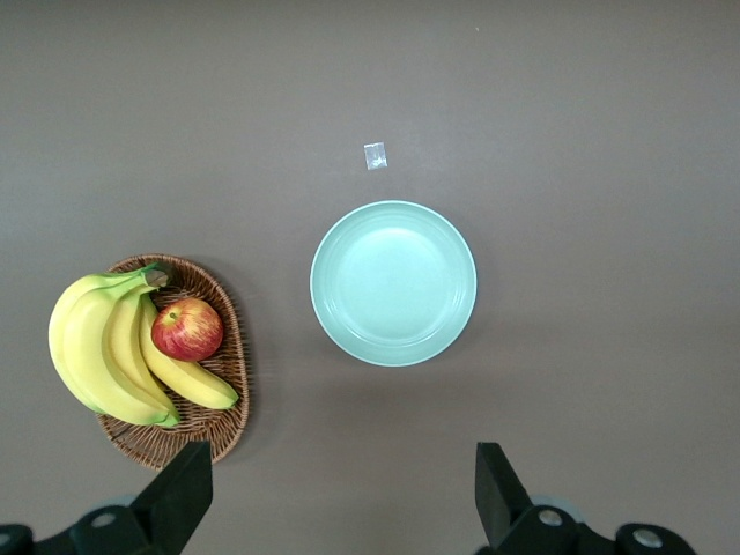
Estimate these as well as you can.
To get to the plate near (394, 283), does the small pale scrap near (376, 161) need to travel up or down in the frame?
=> Down.
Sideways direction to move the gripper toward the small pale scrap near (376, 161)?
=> Right.
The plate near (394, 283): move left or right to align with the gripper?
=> Left.
